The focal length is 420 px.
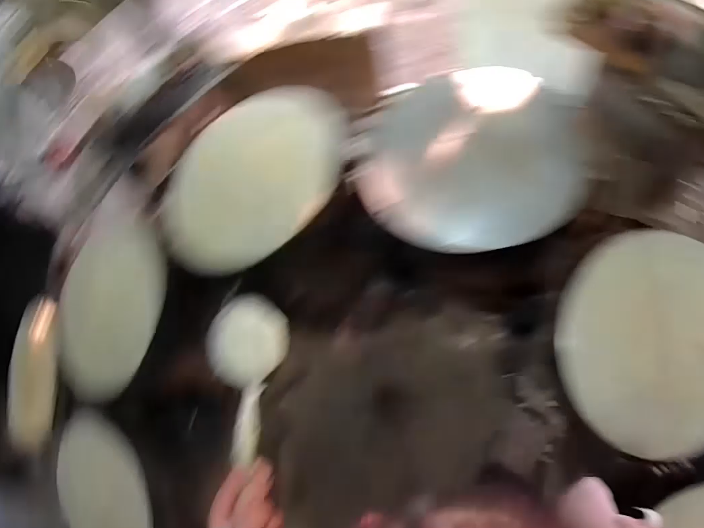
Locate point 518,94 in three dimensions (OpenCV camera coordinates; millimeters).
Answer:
(293, -328, 689)

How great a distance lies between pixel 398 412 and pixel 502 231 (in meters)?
0.930

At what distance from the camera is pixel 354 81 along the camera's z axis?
1399mm

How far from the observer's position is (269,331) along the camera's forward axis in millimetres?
463

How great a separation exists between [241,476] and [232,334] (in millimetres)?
170

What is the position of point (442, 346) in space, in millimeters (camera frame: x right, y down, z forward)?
(292, 269, 1317)

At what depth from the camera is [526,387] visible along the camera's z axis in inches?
48.09

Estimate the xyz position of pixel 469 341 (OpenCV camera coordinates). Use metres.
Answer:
(0.380, 0.252, 1.295)

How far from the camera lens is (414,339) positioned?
133.5 centimetres

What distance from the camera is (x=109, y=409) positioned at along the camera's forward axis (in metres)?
0.795

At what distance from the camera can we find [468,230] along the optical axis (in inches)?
24.93

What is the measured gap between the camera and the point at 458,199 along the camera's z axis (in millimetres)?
639

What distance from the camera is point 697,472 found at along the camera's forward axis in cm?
49.2

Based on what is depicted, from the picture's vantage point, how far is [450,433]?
1295 millimetres

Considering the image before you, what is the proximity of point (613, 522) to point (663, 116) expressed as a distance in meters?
0.707
